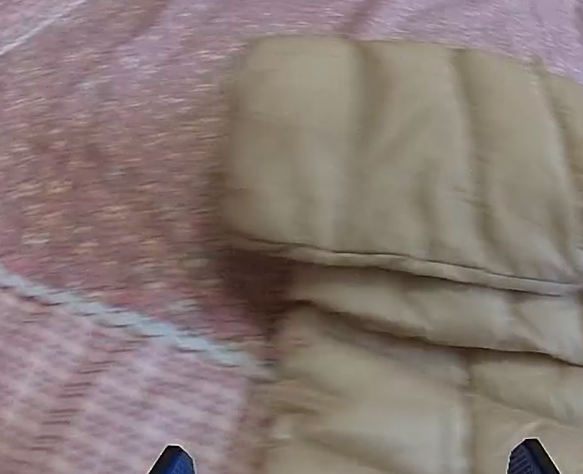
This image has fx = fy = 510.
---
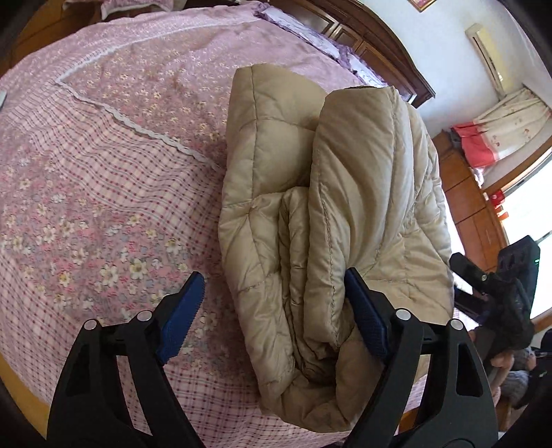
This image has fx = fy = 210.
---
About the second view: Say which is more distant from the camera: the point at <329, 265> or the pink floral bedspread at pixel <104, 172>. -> pink floral bedspread at pixel <104, 172>
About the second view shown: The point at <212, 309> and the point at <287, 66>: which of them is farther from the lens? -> point at <287, 66>
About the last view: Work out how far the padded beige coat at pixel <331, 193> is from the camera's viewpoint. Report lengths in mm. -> 103
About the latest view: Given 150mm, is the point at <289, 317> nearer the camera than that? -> yep
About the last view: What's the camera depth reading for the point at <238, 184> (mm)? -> 115
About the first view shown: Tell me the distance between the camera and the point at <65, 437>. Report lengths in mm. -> 161
